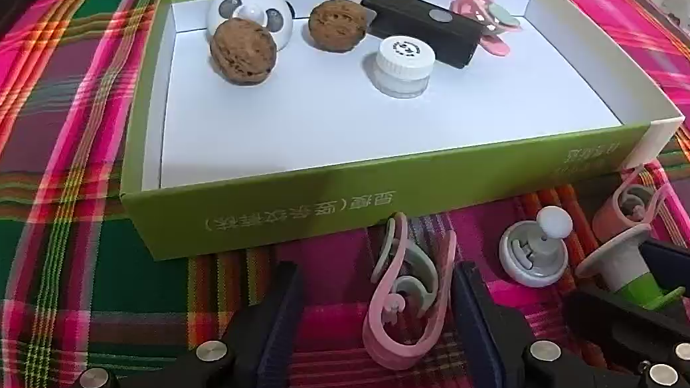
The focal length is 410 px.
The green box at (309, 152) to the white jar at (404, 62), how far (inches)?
Just about 2.3in.
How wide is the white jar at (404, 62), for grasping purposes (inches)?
It's about 1.0in across.
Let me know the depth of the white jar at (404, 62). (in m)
About 0.177m.
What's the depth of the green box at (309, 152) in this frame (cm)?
Depth: 16.2cm.
